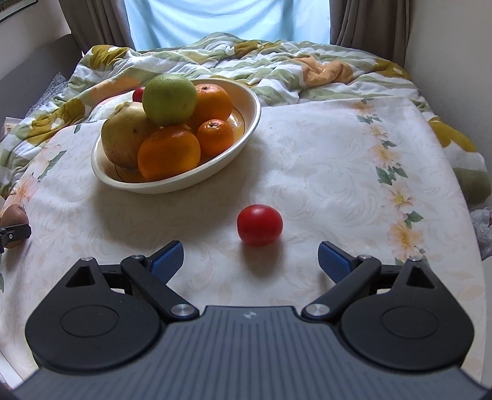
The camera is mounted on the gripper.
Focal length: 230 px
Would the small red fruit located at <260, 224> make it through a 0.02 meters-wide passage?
nope

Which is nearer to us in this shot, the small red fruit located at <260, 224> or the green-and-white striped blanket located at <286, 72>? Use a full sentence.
In the comparison between the small red fruit located at <260, 224> and the green-and-white striped blanket, the closer to the camera is the small red fruit.

